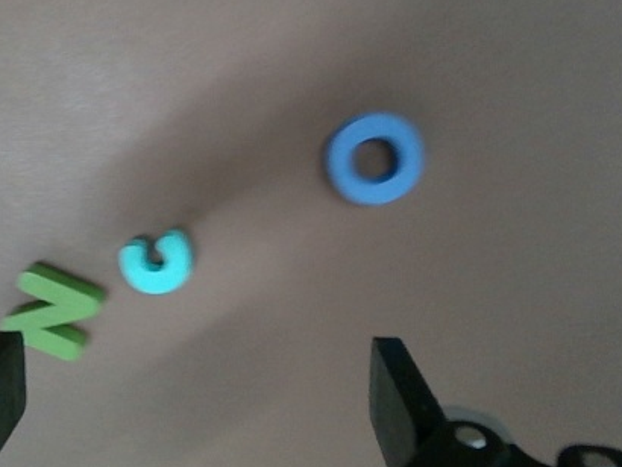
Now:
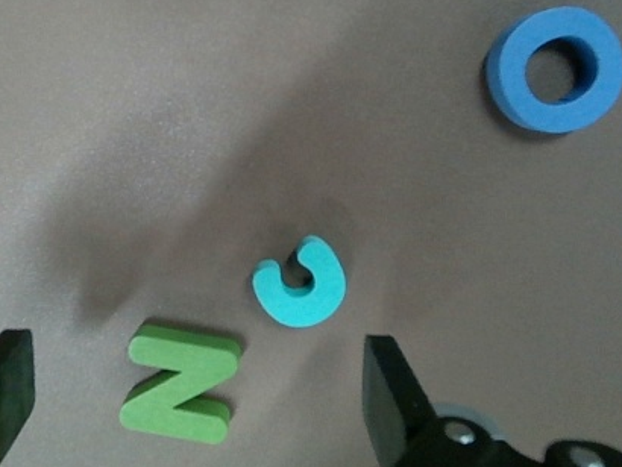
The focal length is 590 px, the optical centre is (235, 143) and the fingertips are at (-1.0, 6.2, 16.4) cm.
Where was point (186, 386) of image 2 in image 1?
[56, 315]
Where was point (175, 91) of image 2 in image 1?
[98, 99]
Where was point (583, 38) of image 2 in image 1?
[398, 140]
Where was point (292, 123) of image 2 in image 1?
[179, 145]
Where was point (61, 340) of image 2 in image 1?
out of view
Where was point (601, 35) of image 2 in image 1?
[412, 141]
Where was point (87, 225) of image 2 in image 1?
[7, 181]
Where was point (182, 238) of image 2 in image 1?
[77, 208]
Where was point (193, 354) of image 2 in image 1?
[66, 293]
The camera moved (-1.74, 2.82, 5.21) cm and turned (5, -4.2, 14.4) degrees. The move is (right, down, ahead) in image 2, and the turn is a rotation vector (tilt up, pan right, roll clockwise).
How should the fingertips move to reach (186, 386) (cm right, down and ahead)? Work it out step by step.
In image 1: (56, 315)
Lens distortion: small
Corrected for the turn = (56, 315) rotated by (-5, 4.2, -14.4) degrees = (152, 403)
Disparity in x = 152 - 186 = -34 px
Pixels from centre = 152 - 235 = -83 px
Depth = (focal length · move right - pixels from centre · move ahead) / disparity = (590 · (-1.74) - (-83) · 5.21) / (-34) = (-1026.6 - (-432.43)) / (-34) = -594.17 / (-34) = 17.5 cm
Right of the camera = (x - centre x) · depth / focal length = (186 - 235) · 17.5 / 590 = -1.5 cm
Down from the camera = (y - centre y) · depth / focal length = (386 - 143) · 17.5 / 590 = 7.2 cm
Offset = (right, down, depth) - fingertips = (-1.5, 7.2, 17.5) - (-1.0, 6.2, 16.4) = (-0.5, 1.0, 1.1) cm
Would the fingertips close on that exact spot? maybe
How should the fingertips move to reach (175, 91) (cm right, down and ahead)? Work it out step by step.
In image 1: (98, 99)
Lens distortion: small
Corrected for the turn = (98, 99) rotated by (-5, 4.2, -14.4) degrees = (142, 180)
Disparity in y = 180 - 91 = 89 px
Pixels from centre = 180 - 143 = 37 px
Depth = (focal length · move down - pixels from centre · move ahead) / disparity = (590 · 2.82 - 37 · 5.21) / 89 = (1663.8 - 192.77) / 89 = 1471.03 / 89 = 16.5 cm
Right of the camera = (x - centre x) · depth / focal length = (175 - 235) · 16.5 / 590 = -1.7 cm
Down from the camera = (y - centre y) · depth / focal length = (91 - 143) · 16.5 / 590 = -1.5 cm
Offset = (right, down, depth) - fingertips = (-1.7, -1.5, 16.5) - (-1.0, 6.2, 16.4) = (-0.7, -7.7, 0.1) cm
Would the fingertips close on that exact spot? no
